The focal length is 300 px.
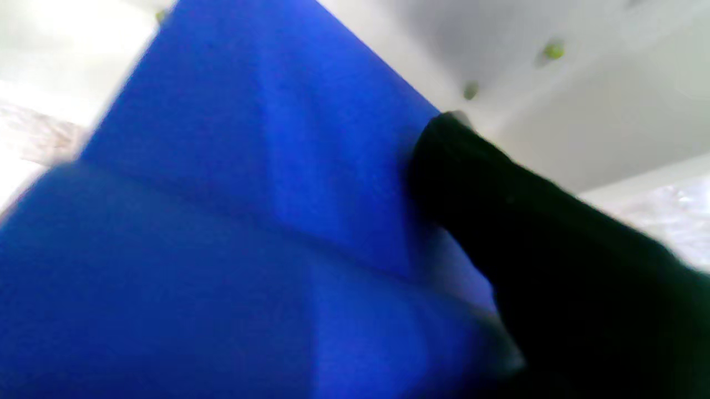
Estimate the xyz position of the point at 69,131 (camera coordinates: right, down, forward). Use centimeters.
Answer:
(-20.1, -5.1, 21.6)

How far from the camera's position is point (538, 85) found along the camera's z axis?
113 millimetres

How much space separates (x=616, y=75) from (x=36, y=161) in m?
0.429

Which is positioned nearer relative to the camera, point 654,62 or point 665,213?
point 654,62

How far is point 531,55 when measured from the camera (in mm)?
103

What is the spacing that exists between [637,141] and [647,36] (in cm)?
3.1

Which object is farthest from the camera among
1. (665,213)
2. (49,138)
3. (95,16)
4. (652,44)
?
(49,138)

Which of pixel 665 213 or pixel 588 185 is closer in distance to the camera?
pixel 588 185

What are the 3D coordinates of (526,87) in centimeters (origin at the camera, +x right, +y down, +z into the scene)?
(6.8, -4.4, 11.5)

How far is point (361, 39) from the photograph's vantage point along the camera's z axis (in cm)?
10.6

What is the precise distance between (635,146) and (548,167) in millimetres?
28

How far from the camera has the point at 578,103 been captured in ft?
0.360

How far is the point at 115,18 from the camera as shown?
0.113 m

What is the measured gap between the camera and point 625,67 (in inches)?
3.81

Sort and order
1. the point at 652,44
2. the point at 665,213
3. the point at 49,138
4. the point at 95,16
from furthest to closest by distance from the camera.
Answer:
the point at 49,138
the point at 665,213
the point at 95,16
the point at 652,44

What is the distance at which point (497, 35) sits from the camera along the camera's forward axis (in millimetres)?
98

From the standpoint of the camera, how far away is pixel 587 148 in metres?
0.108

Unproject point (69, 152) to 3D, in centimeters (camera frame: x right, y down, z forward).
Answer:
(-23.3, -4.2, 25.1)

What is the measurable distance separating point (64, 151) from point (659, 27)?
0.370m

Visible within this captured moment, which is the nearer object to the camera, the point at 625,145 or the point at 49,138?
the point at 625,145

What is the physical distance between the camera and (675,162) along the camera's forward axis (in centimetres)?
8.6
